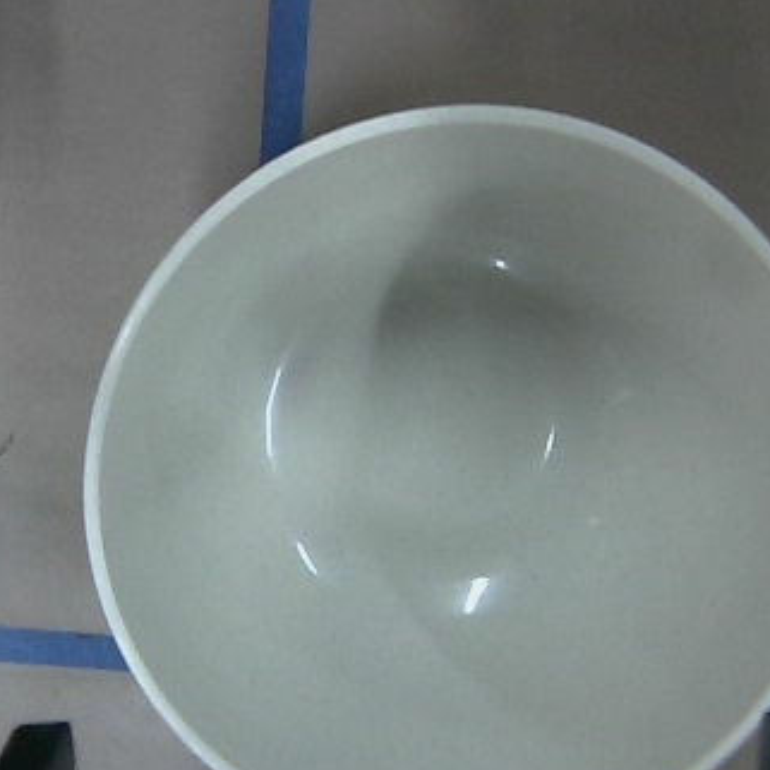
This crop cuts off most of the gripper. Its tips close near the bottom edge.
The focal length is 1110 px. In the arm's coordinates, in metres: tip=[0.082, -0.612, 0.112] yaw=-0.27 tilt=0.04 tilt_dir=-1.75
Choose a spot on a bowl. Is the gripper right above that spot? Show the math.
Bowl: at (468, 480)
Spot straight below the gripper: (370, 500)
Gap right in the picture ≈ 0.025 m
Gap up in the picture ≈ 0.005 m
Picture right, in the arm's axes = (cos(yaw), sin(yaw)) = (cos(-0.27), sin(-0.27)) = (0.964, -0.267)
Picture up, in the arm's axes = (-sin(yaw), cos(yaw)) = (0.267, 0.964)
Move = gap right × picture right + gap up × picture up = 0.025 × (0.964, -0.267) + 0.005 × (0.267, 0.964) = (0.025, -0.002) m
Target = tip + move = (0.082, -0.612) + (0.025, -0.002) = (0.107, -0.614) m
Distance to move = √(0.025² + (-0.002)²) = 0.025 m
Lined up (within 0.02 m)? 0.025 ≥ 0.02, so no
